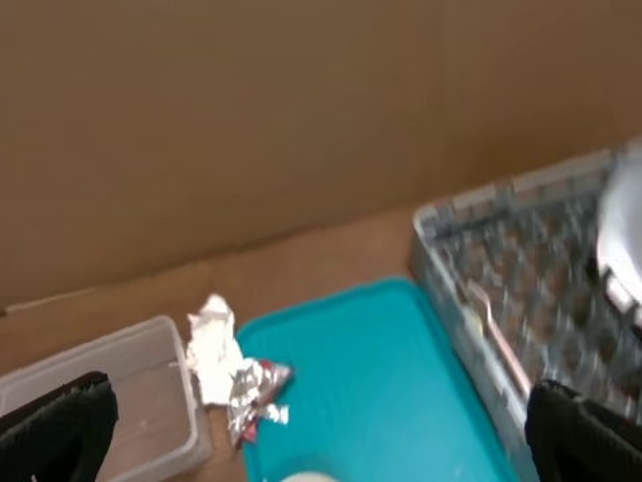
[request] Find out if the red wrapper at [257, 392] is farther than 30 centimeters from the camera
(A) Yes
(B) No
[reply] (A) Yes
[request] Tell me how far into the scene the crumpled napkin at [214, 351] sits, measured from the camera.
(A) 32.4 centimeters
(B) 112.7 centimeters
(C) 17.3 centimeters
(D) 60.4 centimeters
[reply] (D) 60.4 centimeters
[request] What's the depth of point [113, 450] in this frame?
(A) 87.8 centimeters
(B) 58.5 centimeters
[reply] (B) 58.5 centimeters
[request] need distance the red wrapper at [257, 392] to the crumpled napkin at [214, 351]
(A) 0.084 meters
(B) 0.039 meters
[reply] (A) 0.084 meters
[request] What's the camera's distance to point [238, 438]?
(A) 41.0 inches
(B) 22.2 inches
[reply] (B) 22.2 inches
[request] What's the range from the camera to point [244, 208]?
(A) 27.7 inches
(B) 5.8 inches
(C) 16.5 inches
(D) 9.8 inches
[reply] (A) 27.7 inches
